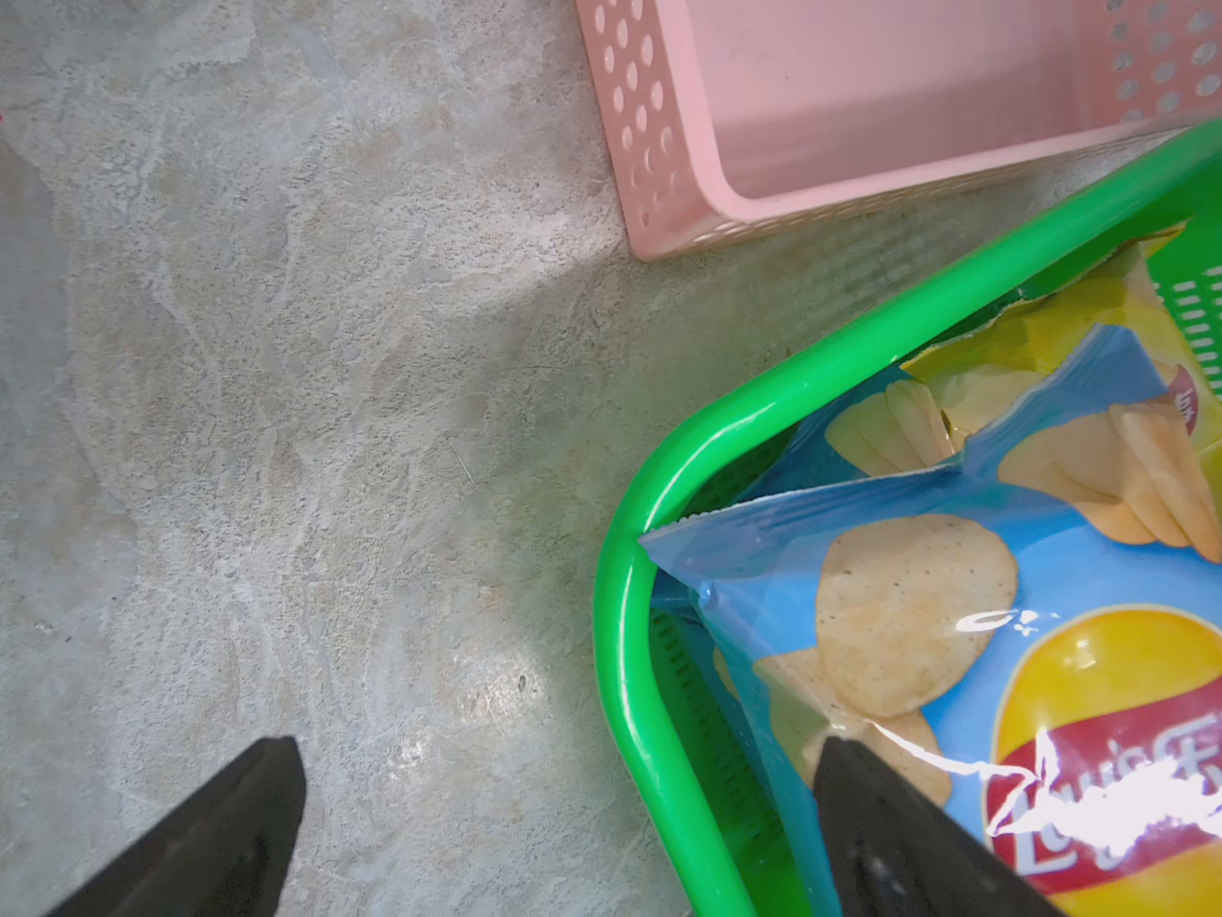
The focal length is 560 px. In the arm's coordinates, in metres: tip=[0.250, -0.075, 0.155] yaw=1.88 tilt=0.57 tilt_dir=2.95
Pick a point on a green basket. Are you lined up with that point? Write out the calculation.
Green basket: at (691, 776)
Spot straight below the gripper: (462, 573)
Offset right in the picture ≈ 0.057 m
Offset up in the picture ≈ -0.042 m
Picture right, in the arm's axes = (cos(yaw), sin(yaw)) = (cos(1.88), sin(1.88)) = (-0.304, 0.953)
Picture up, in the arm's axes = (-sin(yaw), cos(yaw)) = (-0.953, -0.304)
Move = offset right * picture right + offset up * picture up = 0.057 * (-0.304, 0.953) + (-0.042) * (-0.953, -0.304) = (0.023, 0.067) m
New position = tip + move = (0.250, -0.075) + (0.023, 0.067) = (0.273, -0.008) m
Length of the move = sqrt(0.023^2 + 0.067^2) = 0.071 m
Lined up (within 0.02 m)? 0.071 >= 0.02, so no
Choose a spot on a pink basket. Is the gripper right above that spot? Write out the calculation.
Pink basket: at (829, 66)
Spot straight below the gripper: (462, 573)
Offset right in the picture ≈ 0.177 m
Offset up in the picture ≈ 0.225 m
Picture right, in the arm's axes = (cos(yaw), sin(yaw)) = (cos(1.88), sin(1.88)) = (-0.304, 0.953)
Picture up, in the arm's axes = (-sin(yaw), cos(yaw)) = (-0.953, -0.304)
Move = offset right * picture right + offset up * picture up = 0.177 * (-0.304, 0.953) + 0.225 * (-0.953, -0.304) = (-0.268, 0.100) m
New position = tip + move = (0.250, -0.075) + (-0.268, 0.100) = (-0.018, 0.025) m
Length of the move = sqrt((-0.268)^2 + 0.100^2) = 0.286 m
Lined up (within 0.02 m)? 0.286 >= 0.02, so no
